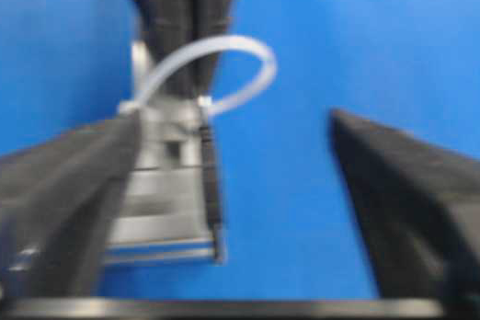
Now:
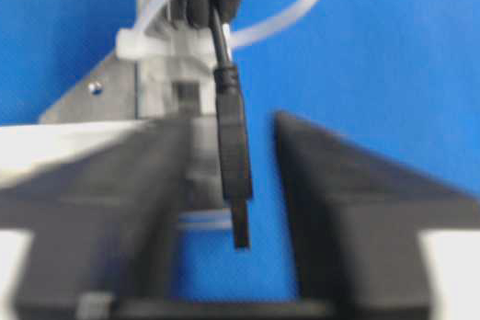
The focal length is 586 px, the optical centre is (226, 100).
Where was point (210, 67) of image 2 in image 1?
[192, 128]
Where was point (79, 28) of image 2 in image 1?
[85, 106]
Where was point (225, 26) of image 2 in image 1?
[201, 98]
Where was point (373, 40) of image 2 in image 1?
[319, 111]
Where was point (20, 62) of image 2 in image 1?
[38, 133]
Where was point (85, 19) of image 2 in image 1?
[90, 99]
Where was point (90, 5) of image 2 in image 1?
[93, 88]
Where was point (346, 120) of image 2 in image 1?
[299, 173]
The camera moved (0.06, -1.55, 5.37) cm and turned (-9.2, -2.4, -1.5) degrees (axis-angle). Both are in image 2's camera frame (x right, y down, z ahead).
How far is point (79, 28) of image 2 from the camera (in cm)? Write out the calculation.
Match in image 1: (85, 106)
Lens distortion: small
With the camera's turn undone = (85, 106) rotated by (9.2, 2.4, 1.5) degrees = (110, 8)
Shift in x = 110 - 79 = 31 px
Pixels from centre = 110 - 226 = -116 px
Depth = (focal length · move right - pixels from centre · move ahead) / shift = (586 · 0.06 - (-116) · 5.37) / 31 = (35.16 - (-622.92)) / 31 = 658.08 / 31 = 21.2 cm
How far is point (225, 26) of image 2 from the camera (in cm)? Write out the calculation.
Match in image 1: (201, 98)
Lens distortion: small
With the camera's turn undone = (201, 98) rotated by (9.2, 2.4, 1.5) degrees = (227, 3)
Shift in y = 3 - 26 = -23 px
Pixels from centre = 3 - 100 = -97 px
Depth = (focal length · move down - pixels from centre · move ahead) / shift = (586 · (-1.55) - (-97) · 5.37) / (-23) = (-908.3 - (-520.89)) / (-23) = -387.41 / (-23) = 16.8 cm
